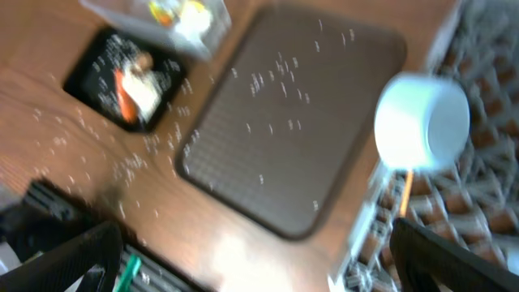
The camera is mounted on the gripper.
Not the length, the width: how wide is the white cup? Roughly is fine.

11 cm.

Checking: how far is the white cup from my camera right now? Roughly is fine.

27 cm.

